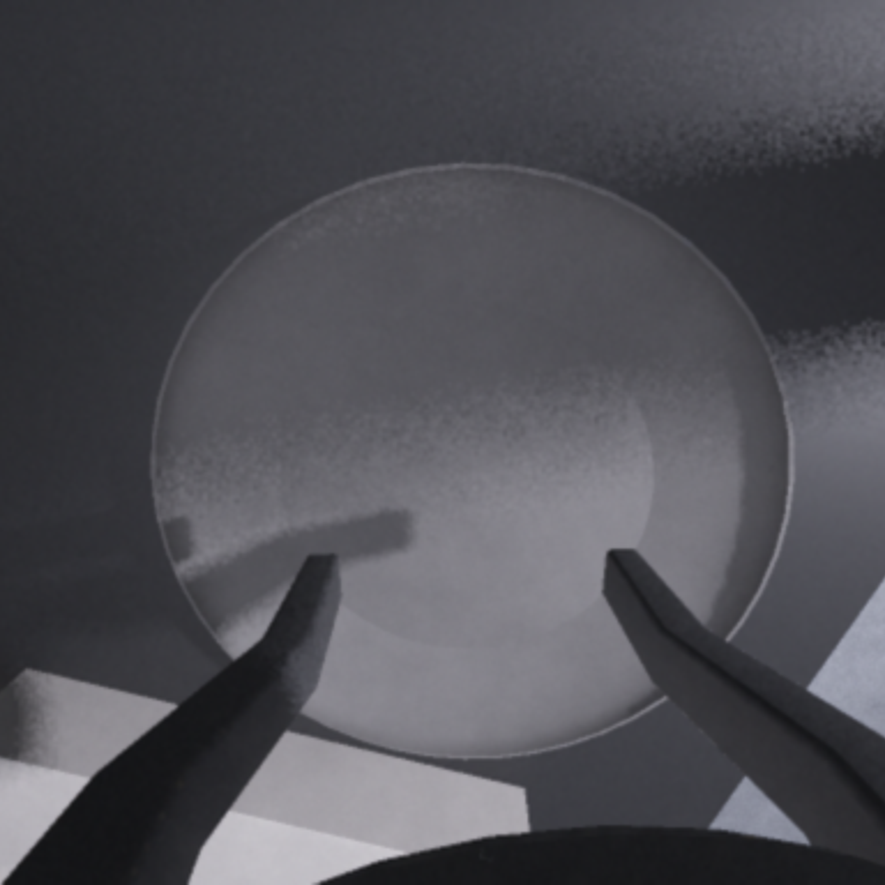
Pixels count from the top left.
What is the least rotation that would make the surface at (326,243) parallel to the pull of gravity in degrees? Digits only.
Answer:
60
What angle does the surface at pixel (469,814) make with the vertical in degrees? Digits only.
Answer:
0
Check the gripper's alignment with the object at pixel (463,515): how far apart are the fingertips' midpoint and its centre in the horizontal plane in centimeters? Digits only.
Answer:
0.2
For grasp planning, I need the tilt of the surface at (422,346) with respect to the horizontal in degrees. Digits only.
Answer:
0
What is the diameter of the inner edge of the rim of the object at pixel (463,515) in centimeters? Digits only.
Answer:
19.4
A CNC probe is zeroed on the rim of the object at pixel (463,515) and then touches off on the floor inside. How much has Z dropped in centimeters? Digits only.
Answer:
1.7
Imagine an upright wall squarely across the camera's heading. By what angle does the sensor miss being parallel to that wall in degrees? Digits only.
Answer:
72
